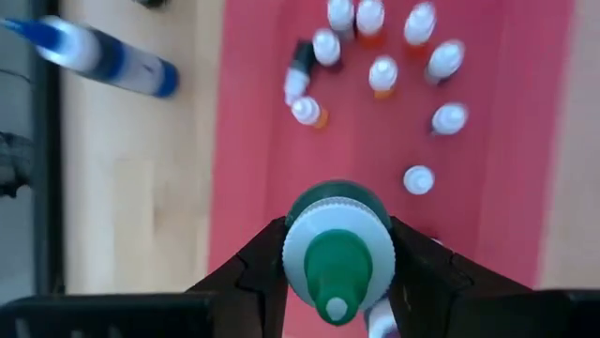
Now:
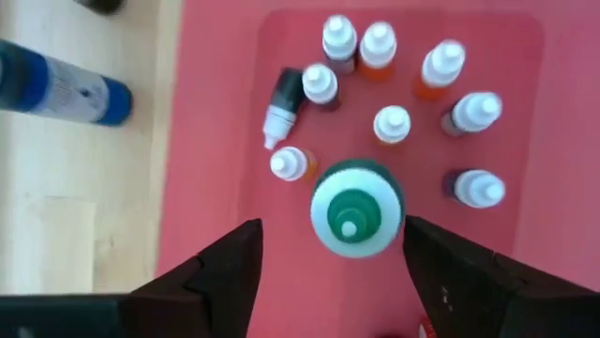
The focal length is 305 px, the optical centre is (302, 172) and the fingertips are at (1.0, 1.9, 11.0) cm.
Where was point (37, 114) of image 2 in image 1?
[116, 84]
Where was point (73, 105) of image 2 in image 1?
[140, 78]
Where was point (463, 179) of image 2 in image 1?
[438, 116]
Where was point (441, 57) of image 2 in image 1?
[415, 17]
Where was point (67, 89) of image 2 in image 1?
[136, 65]
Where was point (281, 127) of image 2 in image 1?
[299, 86]
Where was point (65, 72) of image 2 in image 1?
[134, 53]
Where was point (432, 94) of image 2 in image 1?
[414, 51]
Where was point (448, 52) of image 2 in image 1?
[420, 11]
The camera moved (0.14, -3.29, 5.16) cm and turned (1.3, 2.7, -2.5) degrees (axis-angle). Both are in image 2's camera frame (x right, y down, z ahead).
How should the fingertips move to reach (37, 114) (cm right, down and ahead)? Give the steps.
In image 1: (116, 84)
Lens distortion: small
With the camera's turn undone = (116, 84) rotated by (-1.3, -2.7, 2.5) degrees = (101, 80)
Parallax in x = 101 − 37 = 64 px
Pixels from centre = 101 − 302 = -201 px
Depth = (focal length × move right − pixels from centre × move ahead) ÷ parallax = (305 × 0.14 − (-201) × 5.16) ÷ 64 = (42.7 − (-1037.16)) ÷ 64 = 1079.86 ÷ 64 = 16.9 cm
Right of the camera ≈ -14.9 cm
Down from the camera ≈ -3.3 cm
From the fingertips = (right, down, depth) − fingertips = (-14.9, -3.3, 16.9) − (1.0, 1.9, 11.0) = (-15.9, -5.2, 5.9) cm
Between the fingers? no
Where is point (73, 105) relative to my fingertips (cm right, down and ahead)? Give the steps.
In image 1: (140, 78)
Lens distortion: small
With the camera's turn undone = (140, 78) rotated by (-1.3, -2.7, 2.5) degrees = (127, 76)
Parallax in x = 127 − 73 = 54 px
Pixels from centre = 127 − 302 = -175 px
Depth = (focal length × move right − pixels from centre × move ahead) ÷ parallax = (305 × 0.14 − (-175) × 5.16) ÷ 54 = (42.7 − (-903)) ÷ 54 = 945.7 ÷ 54 = 17.5 cm
Right of the camera ≈ -13.4 cm
Down from the camera ≈ -3.9 cm
From the fingertips = (right, down, depth) − fingertips = (-13.4, -3.9, 17.5) − (1.0, 1.9, 11.0) = (-14.4, -5.8, 6.5) cm
Between the fingers? no
